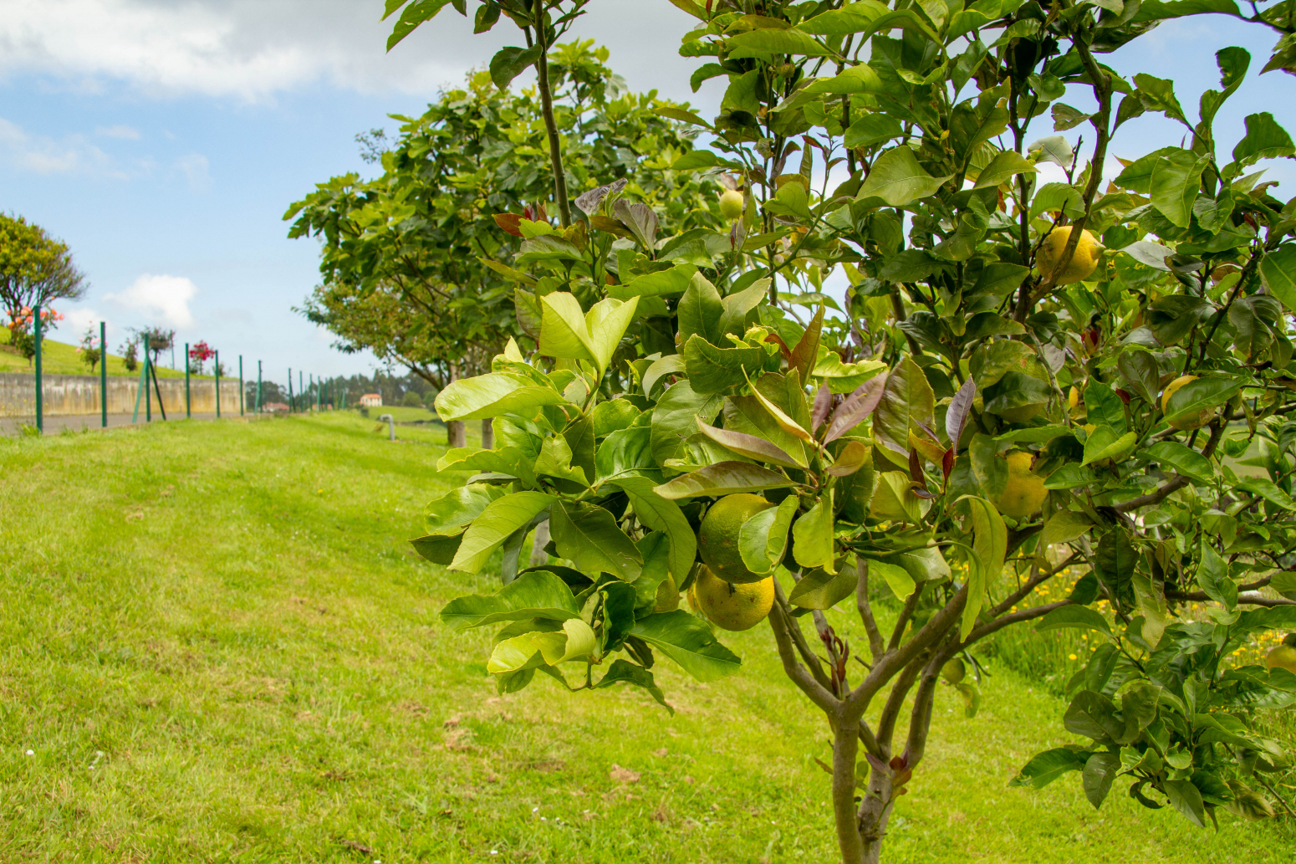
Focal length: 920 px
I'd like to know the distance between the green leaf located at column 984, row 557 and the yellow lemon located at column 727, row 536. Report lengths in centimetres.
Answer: 22.7 centimetres
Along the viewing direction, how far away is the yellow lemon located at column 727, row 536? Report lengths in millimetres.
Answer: 851 millimetres
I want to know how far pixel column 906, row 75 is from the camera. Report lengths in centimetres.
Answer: 95.7 centimetres
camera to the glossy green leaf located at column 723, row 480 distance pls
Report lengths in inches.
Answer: 30.5 inches
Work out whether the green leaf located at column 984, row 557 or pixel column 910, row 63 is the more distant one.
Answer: pixel column 910, row 63
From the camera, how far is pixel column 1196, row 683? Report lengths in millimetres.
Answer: 1246 millimetres
